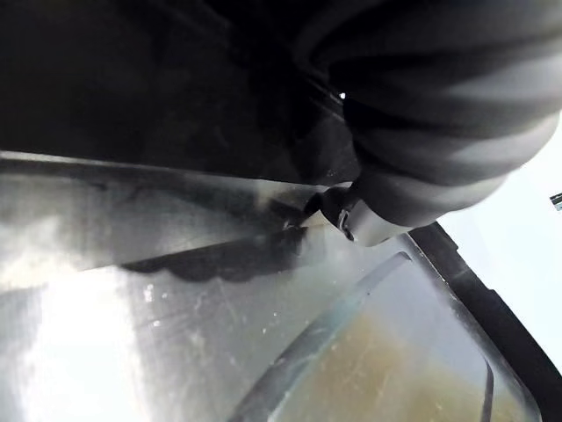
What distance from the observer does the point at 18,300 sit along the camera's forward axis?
4.9cm

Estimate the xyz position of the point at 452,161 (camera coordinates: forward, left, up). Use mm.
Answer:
(61, -36, 14)

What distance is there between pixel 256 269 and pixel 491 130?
72 millimetres

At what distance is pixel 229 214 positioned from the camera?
0.097 metres

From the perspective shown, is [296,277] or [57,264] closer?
[57,264]

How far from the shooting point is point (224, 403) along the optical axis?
65 mm

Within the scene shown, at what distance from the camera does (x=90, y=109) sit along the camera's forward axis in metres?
0.063

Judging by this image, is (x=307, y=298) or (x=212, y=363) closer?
(x=212, y=363)

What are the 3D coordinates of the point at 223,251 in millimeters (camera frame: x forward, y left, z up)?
(88, 20, -8)

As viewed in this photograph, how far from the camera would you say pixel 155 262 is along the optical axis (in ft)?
0.232

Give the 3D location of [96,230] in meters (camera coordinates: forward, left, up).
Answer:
(0.064, 0.045, -0.001)

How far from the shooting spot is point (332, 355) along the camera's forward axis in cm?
9.6

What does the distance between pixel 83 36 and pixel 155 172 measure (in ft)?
0.124

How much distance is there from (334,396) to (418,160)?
0.253 ft

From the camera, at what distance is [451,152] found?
59 millimetres

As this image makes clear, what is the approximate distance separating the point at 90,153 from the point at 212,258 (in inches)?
1.66

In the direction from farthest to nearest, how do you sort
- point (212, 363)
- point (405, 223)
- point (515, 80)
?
1. point (405, 223)
2. point (212, 363)
3. point (515, 80)

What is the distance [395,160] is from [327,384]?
0.239ft

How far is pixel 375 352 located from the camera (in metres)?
0.113

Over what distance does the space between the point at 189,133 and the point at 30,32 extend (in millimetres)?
39

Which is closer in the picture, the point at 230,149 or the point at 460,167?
the point at 460,167

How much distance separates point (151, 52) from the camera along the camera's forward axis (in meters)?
0.060

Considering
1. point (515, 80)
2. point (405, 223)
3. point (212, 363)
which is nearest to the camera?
point (515, 80)
